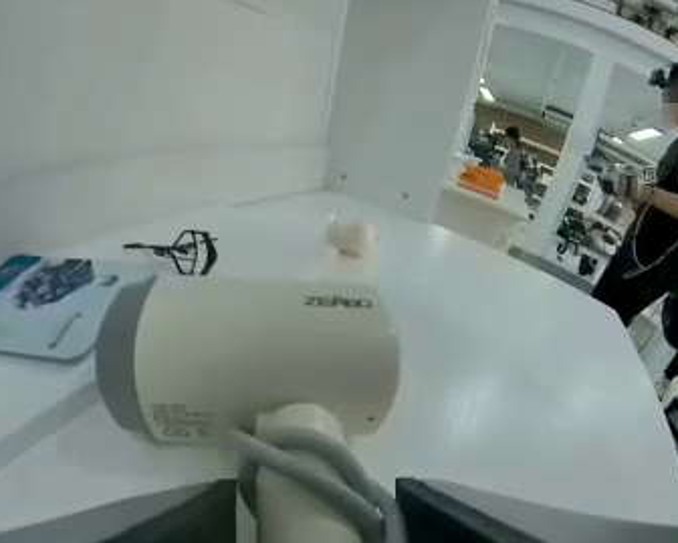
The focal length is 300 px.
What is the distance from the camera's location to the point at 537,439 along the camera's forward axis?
0.526 feet

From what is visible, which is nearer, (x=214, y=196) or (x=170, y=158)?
(x=170, y=158)

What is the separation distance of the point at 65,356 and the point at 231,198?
33.7 cm

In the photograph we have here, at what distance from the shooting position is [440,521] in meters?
0.067

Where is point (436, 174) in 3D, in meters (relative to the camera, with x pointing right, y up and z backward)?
(0.164, 0.165, -0.509)

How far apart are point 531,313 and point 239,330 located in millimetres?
341

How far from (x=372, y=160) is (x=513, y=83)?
555.1cm

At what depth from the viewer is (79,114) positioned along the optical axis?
227 millimetres

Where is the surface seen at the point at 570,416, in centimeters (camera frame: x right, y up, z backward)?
(17.8, -10.1, -18.4)

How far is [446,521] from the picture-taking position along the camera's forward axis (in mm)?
65

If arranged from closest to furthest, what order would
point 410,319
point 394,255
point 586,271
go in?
1. point 410,319
2. point 394,255
3. point 586,271

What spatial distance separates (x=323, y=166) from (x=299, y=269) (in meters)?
0.363

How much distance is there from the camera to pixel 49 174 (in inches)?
8.43

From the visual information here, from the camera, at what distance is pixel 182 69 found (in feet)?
1.003

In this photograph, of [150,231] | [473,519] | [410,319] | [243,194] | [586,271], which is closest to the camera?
[473,519]

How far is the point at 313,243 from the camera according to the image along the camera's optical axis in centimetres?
35.5

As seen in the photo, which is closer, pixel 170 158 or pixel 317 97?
pixel 170 158

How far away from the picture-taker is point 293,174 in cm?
52.7

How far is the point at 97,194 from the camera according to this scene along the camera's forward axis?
26.1 centimetres

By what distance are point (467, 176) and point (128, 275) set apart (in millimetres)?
1075

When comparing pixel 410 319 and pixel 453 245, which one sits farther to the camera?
pixel 453 245

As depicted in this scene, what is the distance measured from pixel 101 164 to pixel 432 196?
47.6cm

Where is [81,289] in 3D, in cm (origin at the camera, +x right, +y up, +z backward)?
(-17.7, -0.6, -17.1)
